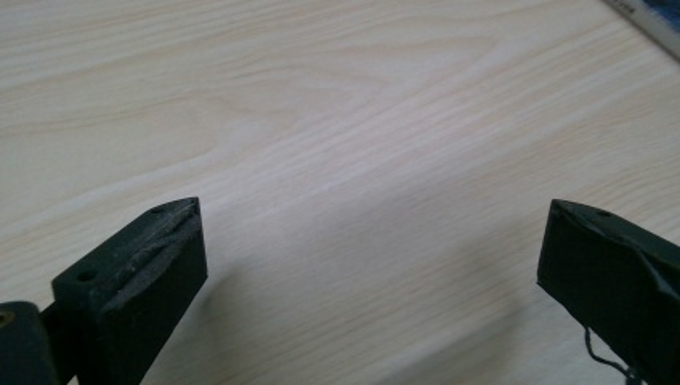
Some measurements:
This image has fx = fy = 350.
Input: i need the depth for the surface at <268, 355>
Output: ~90mm.
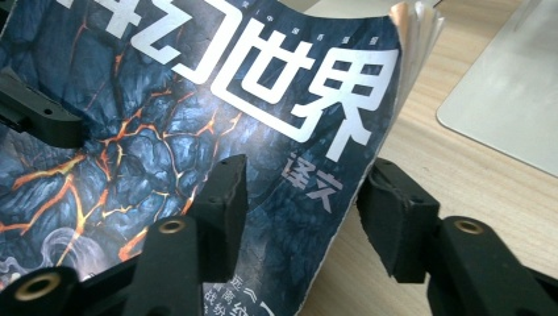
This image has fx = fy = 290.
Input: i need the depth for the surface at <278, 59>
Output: ~120mm.
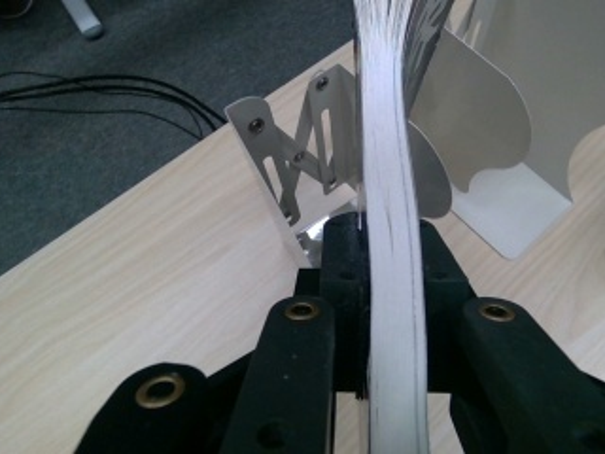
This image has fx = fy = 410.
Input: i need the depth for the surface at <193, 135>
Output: ~1317mm.
